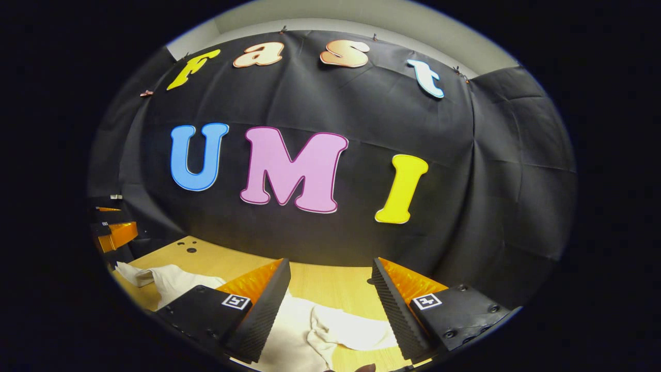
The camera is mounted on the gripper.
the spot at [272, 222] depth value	24 inches
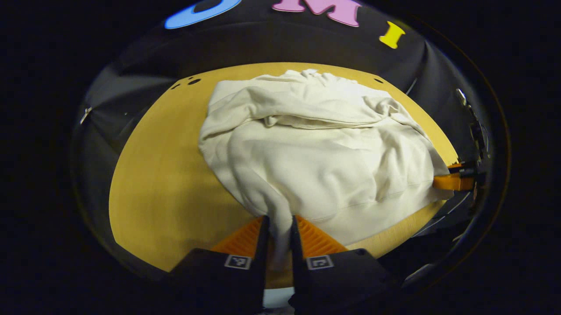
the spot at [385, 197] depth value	5 inches
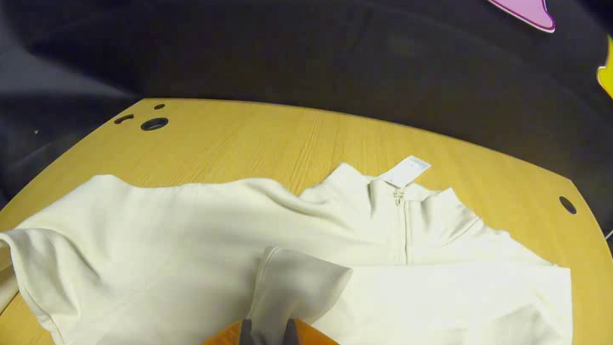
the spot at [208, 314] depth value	7 inches
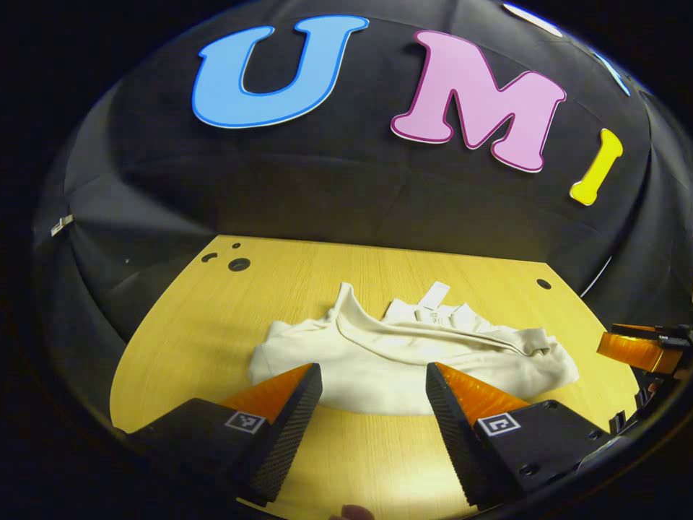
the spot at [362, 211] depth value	20 inches
